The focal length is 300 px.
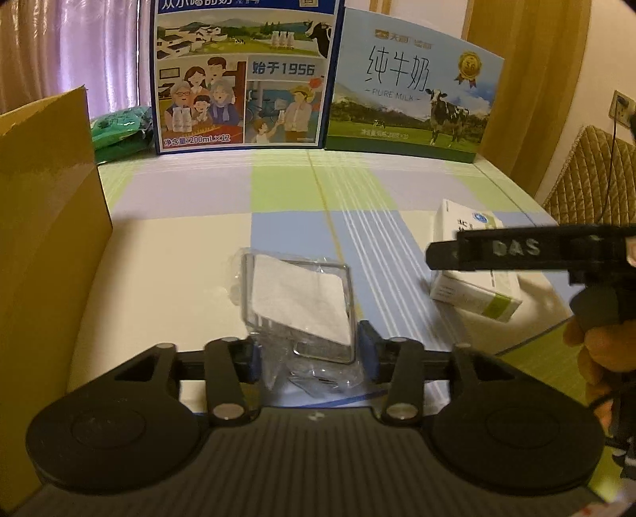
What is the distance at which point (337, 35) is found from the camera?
285 mm

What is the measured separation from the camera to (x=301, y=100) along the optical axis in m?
0.336

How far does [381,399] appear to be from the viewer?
148mm

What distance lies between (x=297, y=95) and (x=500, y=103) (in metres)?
0.524

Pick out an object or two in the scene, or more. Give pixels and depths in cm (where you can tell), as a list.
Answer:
- medicine box (472, 292): 18.5 cm
- quilted chair (588, 179)
- brown cardboard box (48, 239)
- clear plastic packet (300, 296)

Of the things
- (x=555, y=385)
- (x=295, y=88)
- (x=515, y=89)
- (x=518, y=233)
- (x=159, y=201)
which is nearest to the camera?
(x=518, y=233)

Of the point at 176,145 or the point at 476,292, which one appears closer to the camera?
the point at 476,292

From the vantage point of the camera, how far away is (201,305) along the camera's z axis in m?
0.181

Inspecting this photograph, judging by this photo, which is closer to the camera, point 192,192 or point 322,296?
point 322,296

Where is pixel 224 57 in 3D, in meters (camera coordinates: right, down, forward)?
(-0.107, -0.228, 0.275)

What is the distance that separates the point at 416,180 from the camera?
361mm

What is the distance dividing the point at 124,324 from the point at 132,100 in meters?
1.283

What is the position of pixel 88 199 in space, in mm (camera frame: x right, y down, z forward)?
(-167, -41, 166)

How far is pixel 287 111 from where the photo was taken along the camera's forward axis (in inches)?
13.50

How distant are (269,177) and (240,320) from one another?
184 millimetres

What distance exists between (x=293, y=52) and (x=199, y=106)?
13.1cm

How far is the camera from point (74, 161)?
14.1 cm

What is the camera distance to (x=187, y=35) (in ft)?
0.791
